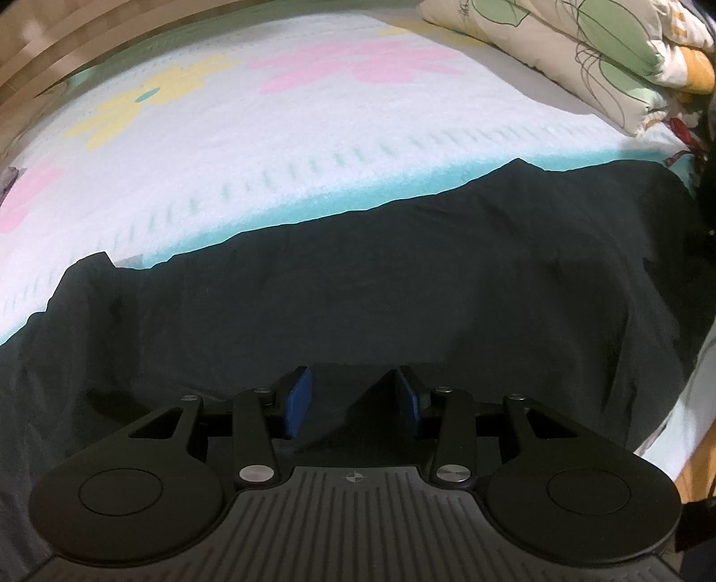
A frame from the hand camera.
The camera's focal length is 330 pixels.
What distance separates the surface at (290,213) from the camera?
22.8 cm
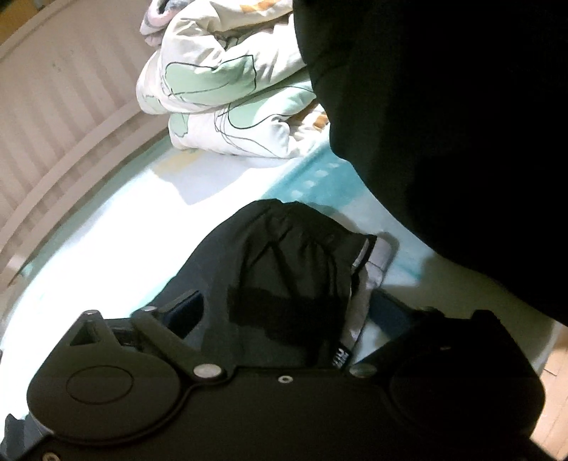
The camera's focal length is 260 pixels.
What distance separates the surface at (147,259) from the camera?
32.0 cm
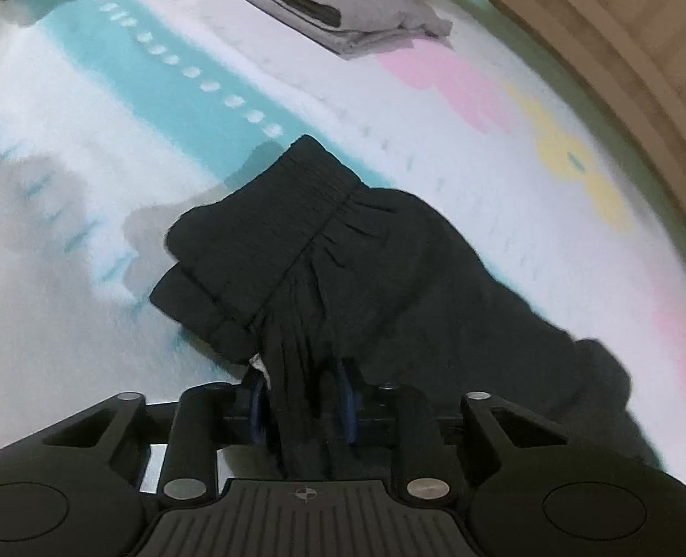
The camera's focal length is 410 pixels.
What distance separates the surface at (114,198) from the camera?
17.3 cm
